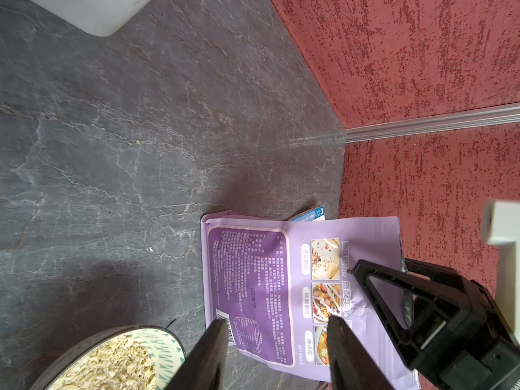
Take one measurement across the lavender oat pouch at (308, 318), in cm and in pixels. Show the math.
Actual size ≈ 15.1 cm
Edges: (307, 377), (312, 221)
Size in pixels = √((312 - 307)² + (377 - 221)²) = 156 px
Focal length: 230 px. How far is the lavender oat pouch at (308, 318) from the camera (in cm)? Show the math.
Distance = focal length · actual size / size in pixels = 230 · 15.1 / 156 = 22.3 cm
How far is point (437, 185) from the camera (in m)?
0.639
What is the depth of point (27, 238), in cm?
16.5
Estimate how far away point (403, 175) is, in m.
0.693
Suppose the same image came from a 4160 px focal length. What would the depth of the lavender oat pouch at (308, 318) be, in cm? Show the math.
Distance = focal length · actual size / size in pixels = 4160 · 15.1 / 156 = 402.7 cm
